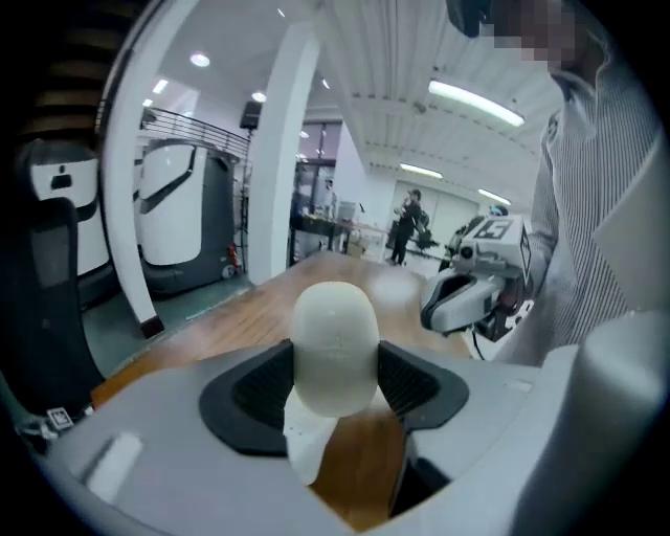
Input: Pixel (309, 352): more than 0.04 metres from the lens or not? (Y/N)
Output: Y.
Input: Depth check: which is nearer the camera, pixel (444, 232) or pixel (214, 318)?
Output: Pixel (214, 318).
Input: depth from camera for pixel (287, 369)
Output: 0.082 metres.
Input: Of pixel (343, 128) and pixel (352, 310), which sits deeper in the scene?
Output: Pixel (343, 128).
